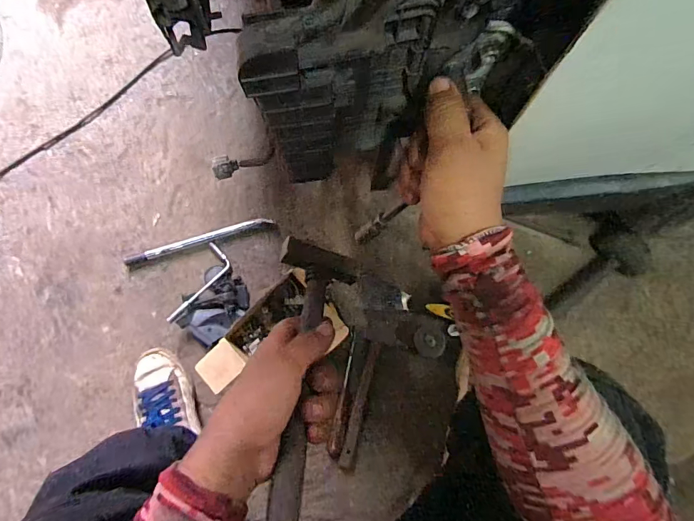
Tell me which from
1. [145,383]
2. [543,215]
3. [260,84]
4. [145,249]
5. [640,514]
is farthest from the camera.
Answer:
[543,215]

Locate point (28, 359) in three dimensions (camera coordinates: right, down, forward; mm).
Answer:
(-612, 185, 781)

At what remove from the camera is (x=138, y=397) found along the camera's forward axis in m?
0.733

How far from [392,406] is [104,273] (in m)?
0.621

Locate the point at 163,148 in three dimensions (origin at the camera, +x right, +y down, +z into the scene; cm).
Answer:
(-41.2, -25.4, 88.6)

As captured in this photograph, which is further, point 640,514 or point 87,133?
point 87,133

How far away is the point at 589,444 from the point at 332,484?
22.89 inches

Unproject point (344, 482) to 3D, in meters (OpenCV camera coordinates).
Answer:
(-0.009, 0.382, 0.757)

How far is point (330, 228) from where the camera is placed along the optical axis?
88.0cm

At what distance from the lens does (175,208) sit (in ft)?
2.802

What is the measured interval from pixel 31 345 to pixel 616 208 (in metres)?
1.166

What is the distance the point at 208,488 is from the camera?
0.270m

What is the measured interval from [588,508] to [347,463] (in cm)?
54.9

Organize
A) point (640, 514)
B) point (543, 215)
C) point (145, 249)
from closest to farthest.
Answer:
point (640, 514), point (145, 249), point (543, 215)

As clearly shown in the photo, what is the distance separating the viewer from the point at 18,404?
0.757 m

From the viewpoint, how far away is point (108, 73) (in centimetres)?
93.0

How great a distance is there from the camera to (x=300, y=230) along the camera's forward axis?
34.54 inches

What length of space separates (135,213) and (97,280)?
155 millimetres

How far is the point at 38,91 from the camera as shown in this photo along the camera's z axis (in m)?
0.901

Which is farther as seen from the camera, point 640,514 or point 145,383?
point 145,383

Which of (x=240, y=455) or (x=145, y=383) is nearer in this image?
(x=240, y=455)

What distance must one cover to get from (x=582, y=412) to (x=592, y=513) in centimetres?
5.8

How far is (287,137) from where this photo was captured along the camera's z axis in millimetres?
298
